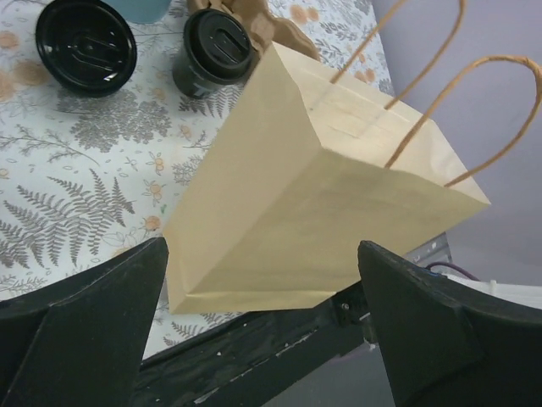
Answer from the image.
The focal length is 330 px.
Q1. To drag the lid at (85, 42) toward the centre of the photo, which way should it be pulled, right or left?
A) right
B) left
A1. A

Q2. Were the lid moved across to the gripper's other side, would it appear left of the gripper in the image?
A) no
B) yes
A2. A

